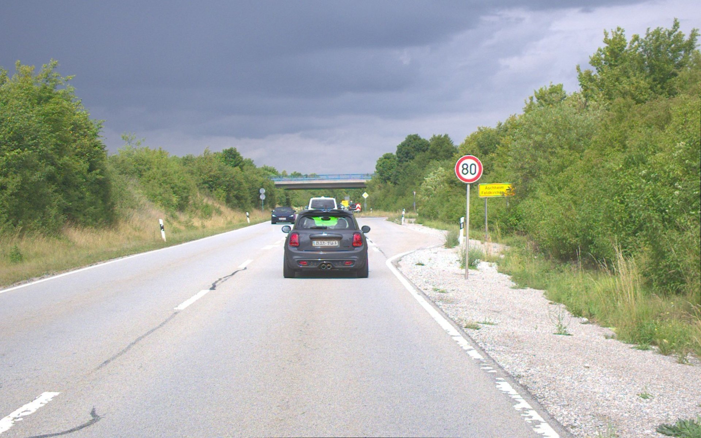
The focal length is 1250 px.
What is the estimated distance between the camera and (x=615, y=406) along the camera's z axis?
9894 millimetres

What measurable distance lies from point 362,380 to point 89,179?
42.1 metres

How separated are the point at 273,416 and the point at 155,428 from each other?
90 centimetres

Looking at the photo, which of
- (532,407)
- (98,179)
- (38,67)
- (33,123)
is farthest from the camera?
(98,179)

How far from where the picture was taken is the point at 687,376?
12196 millimetres

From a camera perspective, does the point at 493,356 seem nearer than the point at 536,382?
No

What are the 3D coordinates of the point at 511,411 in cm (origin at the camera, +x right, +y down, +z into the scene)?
(119, 143, 913)

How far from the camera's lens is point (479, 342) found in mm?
13656

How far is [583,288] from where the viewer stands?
22954 millimetres

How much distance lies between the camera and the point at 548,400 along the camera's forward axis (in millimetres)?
10003

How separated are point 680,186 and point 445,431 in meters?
15.9

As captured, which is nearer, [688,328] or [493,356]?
[493,356]

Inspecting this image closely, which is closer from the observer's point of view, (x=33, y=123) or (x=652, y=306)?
(x=652, y=306)

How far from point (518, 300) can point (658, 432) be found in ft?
42.0

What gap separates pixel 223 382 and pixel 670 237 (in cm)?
1039

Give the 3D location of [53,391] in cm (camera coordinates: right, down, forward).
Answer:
(-240, 143, 1017)

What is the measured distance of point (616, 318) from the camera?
18945mm

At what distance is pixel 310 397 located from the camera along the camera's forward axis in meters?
9.91

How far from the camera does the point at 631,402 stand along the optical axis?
400 inches

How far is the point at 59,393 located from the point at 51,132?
122 ft

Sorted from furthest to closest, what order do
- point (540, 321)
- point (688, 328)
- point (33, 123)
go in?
1. point (33, 123)
2. point (540, 321)
3. point (688, 328)

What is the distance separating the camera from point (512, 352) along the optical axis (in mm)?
13327

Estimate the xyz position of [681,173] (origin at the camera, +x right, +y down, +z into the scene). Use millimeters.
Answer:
(5717, -704, 21476)
